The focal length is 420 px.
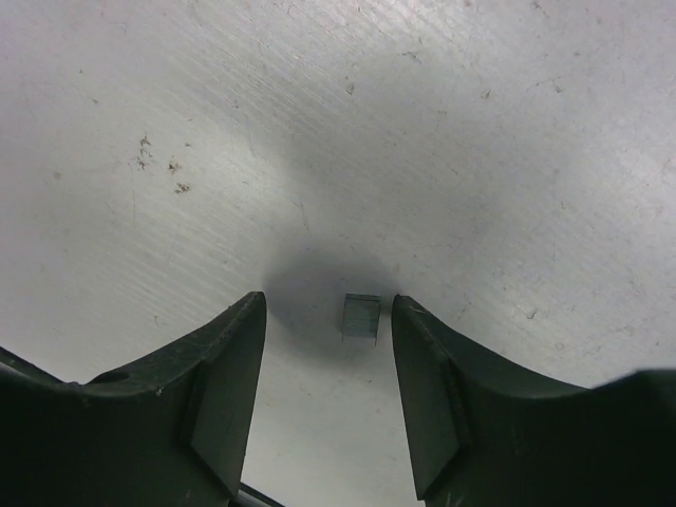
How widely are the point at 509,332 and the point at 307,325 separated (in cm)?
7.4

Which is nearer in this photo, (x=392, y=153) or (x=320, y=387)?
(x=392, y=153)

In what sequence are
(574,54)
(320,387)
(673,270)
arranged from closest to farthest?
(574,54) → (673,270) → (320,387)

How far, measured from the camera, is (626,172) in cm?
12.5

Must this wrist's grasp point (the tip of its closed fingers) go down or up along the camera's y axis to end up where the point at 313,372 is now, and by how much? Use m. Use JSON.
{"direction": "down", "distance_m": 0.029}

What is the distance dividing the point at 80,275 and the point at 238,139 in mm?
86

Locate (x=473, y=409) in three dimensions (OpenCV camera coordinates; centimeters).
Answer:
(2.1, 2.4, 6.4)

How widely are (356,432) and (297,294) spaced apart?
0.070m

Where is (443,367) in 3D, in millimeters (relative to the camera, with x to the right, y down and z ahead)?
(21, 23, 83)

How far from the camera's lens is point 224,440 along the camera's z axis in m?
0.093

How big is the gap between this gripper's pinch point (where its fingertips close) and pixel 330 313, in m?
0.007

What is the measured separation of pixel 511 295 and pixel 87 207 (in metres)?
0.155

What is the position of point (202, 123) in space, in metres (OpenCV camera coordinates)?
(-0.043, -0.041, 0.133)

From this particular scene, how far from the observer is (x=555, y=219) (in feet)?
0.435

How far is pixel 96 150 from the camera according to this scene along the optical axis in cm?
14.1

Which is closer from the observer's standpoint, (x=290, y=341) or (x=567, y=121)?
(x=567, y=121)

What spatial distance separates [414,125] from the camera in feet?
0.414

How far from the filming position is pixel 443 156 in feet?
0.423

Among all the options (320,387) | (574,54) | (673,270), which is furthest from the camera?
(320,387)

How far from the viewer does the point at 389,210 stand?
0.137m

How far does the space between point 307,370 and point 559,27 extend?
141 millimetres

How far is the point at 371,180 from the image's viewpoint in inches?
5.28

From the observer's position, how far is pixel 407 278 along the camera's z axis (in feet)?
0.480

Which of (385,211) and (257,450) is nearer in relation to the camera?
(385,211)

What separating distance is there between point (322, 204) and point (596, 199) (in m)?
0.086

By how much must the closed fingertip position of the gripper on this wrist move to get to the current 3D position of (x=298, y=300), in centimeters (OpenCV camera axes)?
(-1.1, -0.1, 0.5)

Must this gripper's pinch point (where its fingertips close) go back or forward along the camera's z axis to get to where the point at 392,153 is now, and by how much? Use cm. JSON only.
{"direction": "back", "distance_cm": 1.9}
